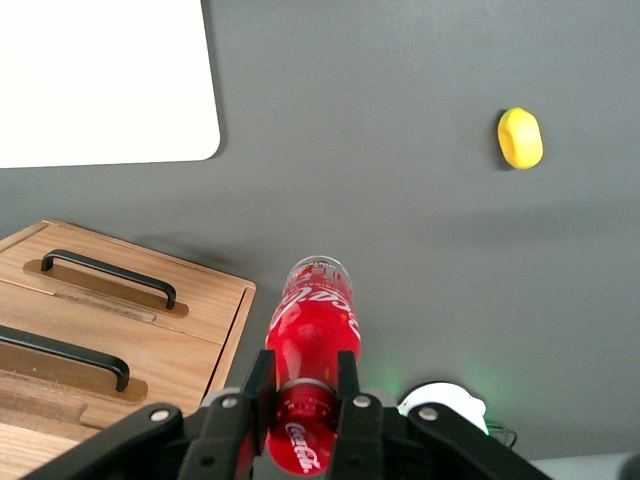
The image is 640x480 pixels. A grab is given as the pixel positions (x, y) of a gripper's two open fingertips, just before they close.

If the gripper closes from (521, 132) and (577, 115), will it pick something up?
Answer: No

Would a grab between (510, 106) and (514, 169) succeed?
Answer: Yes

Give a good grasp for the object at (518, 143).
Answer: [[490, 146], [542, 128]]

